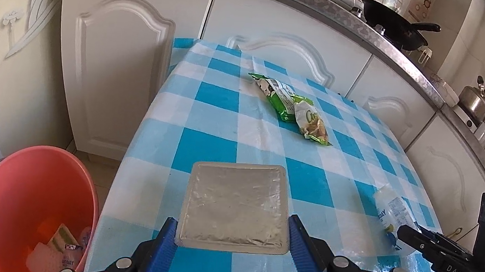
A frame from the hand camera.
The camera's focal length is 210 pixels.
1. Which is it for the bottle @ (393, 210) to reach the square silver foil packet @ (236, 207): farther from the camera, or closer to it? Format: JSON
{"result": "closer"}
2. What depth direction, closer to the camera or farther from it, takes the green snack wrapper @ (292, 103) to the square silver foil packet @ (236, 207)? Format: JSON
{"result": "closer"}
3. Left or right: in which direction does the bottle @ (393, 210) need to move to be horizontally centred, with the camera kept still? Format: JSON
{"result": "left"}
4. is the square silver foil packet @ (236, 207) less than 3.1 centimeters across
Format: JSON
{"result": false}
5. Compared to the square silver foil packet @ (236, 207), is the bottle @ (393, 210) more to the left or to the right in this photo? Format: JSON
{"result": "right"}
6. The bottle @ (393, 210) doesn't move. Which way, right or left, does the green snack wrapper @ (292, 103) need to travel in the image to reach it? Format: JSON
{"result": "right"}
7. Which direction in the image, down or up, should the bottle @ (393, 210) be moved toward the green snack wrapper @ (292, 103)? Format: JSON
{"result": "up"}
